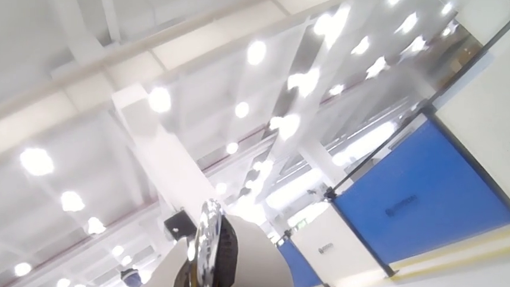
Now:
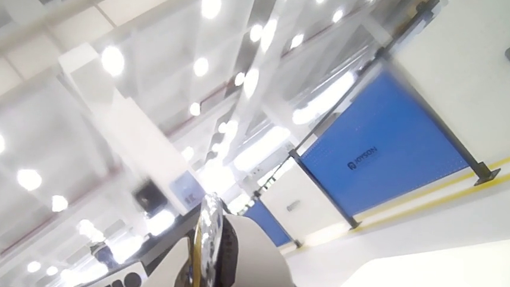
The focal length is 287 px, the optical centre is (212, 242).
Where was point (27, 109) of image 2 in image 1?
[78, 138]
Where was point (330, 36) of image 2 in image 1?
[370, 86]
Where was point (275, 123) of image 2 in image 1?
[311, 165]
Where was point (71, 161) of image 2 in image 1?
[111, 187]
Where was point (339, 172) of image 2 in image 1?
[375, 218]
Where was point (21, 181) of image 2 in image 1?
[63, 203]
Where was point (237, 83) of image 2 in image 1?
[272, 126]
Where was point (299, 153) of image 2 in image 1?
[334, 196]
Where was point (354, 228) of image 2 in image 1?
[390, 276]
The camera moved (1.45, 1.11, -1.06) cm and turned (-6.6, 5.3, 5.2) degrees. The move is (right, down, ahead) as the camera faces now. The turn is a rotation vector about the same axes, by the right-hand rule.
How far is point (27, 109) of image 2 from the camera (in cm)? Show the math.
In image 1: (78, 138)
Lens distortion: too large to triangulate
Depth by eye ~ 319.8 cm
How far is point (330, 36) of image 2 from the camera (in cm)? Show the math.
In image 1: (370, 86)
Lens distortion: too large to triangulate
Depth by eye ~ 527.7 cm
